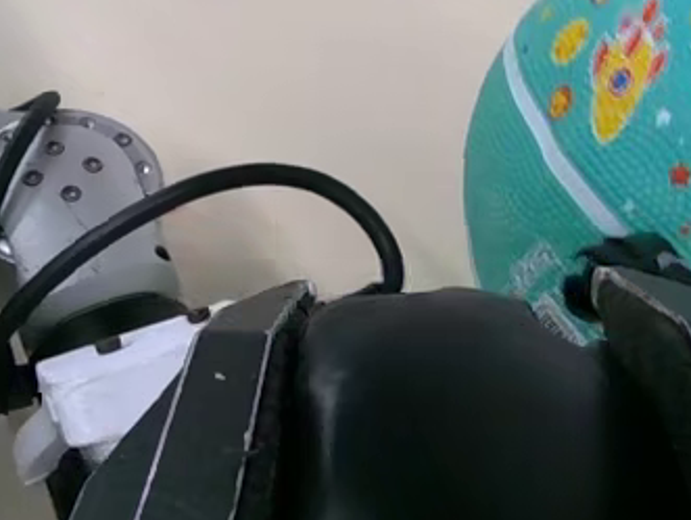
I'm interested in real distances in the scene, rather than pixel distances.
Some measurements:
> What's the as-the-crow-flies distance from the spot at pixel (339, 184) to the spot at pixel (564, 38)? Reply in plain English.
The distance is about 7.2 centimeters.
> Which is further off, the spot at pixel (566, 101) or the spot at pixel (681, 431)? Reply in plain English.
The spot at pixel (566, 101) is the more distant one.
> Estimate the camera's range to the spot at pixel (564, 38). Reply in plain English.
The spot at pixel (564, 38) sits about 21.3 centimeters away.
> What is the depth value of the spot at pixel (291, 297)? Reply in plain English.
I'd estimate 8.9 centimeters.
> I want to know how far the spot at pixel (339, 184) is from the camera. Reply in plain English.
The depth is 21.8 centimeters.
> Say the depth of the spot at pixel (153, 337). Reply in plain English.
About 21.2 centimeters from the camera.
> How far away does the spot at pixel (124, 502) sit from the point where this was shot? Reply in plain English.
The depth is 6.1 centimeters.
